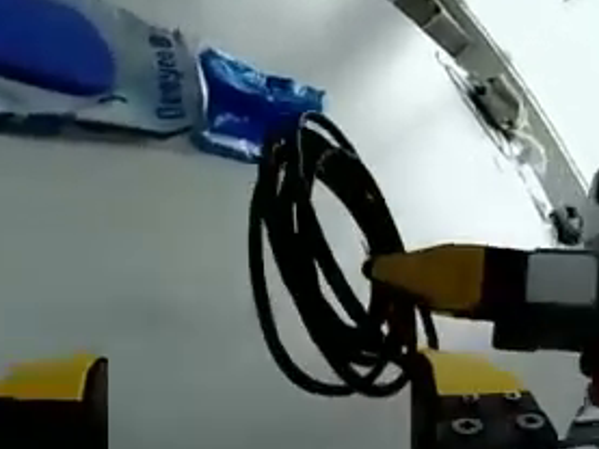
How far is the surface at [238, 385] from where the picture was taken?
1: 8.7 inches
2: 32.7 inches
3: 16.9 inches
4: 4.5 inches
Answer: 1
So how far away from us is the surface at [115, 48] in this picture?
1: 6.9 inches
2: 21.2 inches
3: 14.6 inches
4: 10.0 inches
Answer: 4
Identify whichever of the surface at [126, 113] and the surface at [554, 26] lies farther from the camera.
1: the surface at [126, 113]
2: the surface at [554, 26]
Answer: 2
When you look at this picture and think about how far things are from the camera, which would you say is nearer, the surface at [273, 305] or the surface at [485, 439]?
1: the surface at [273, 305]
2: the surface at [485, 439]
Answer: 2
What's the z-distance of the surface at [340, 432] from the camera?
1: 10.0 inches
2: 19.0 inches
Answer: 1
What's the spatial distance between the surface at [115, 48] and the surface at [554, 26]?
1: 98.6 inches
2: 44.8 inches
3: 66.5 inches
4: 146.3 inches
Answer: 1
